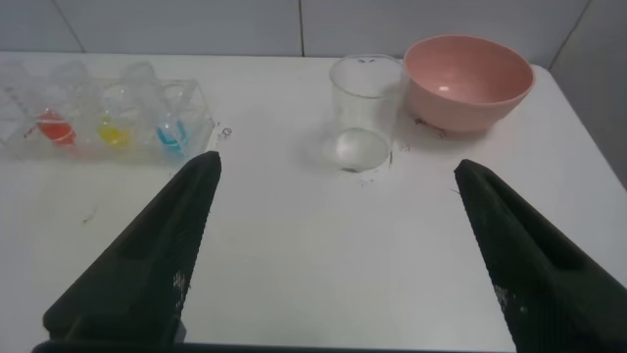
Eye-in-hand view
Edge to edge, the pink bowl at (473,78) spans 138 mm.
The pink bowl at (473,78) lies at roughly 429 mm from the camera.
